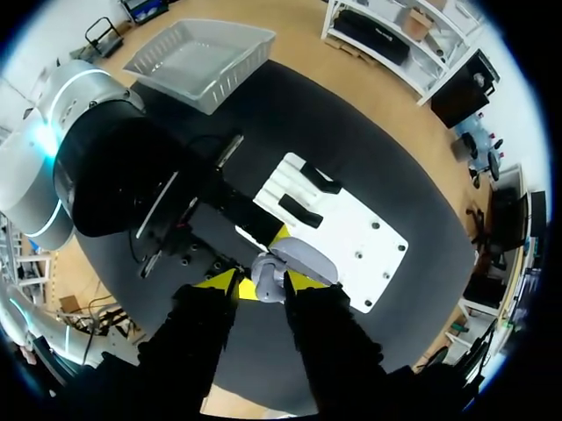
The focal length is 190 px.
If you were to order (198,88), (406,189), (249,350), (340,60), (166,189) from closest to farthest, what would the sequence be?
(166,189), (249,350), (406,189), (198,88), (340,60)

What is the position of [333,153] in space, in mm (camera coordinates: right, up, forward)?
(116, 92, 312)

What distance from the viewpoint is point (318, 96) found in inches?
12.92

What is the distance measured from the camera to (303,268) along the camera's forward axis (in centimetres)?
11.0

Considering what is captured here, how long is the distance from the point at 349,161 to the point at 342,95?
1.215m

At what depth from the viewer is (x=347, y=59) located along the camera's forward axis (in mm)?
1210

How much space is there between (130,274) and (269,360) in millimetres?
331

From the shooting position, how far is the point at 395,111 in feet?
3.746

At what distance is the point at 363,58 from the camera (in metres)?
1.177

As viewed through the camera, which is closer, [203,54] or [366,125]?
[366,125]

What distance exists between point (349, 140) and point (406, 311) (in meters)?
0.392

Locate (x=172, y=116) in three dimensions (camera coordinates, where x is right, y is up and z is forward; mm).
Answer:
(-204, 189, 325)

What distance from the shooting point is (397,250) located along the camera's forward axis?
0.285 meters

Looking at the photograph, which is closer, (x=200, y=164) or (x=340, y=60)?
(x=200, y=164)

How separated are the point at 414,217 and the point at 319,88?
1.119 ft

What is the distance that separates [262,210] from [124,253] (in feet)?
1.152

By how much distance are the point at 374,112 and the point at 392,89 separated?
48.1cm

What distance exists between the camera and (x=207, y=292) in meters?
0.085

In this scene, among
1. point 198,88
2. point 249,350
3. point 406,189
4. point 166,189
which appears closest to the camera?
point 166,189

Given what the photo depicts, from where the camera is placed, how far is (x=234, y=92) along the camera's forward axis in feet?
1.082

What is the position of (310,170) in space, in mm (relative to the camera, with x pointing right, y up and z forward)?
(64, 53, 279)

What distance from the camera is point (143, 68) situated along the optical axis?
0.327 m
